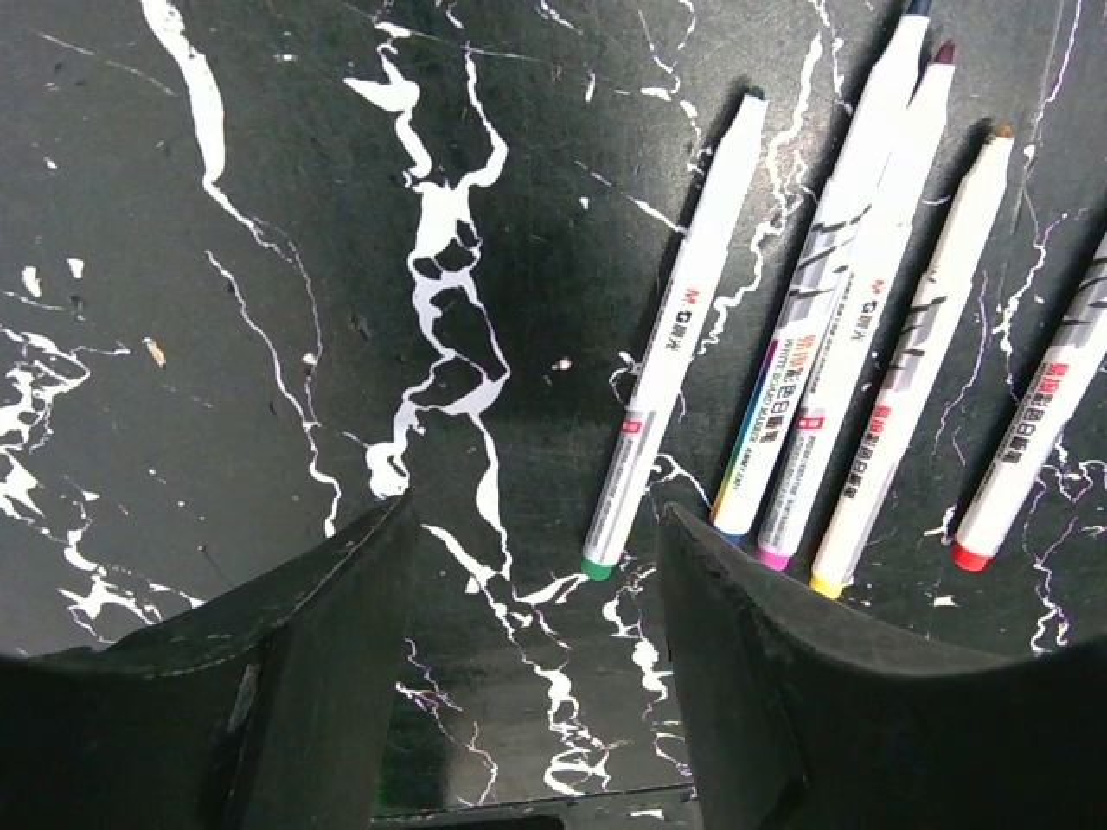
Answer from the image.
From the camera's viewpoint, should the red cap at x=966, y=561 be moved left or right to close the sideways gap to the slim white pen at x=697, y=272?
left
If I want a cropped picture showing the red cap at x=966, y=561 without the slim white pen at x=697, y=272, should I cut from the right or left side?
left
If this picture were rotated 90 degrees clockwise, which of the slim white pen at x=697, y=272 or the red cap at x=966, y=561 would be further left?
the red cap
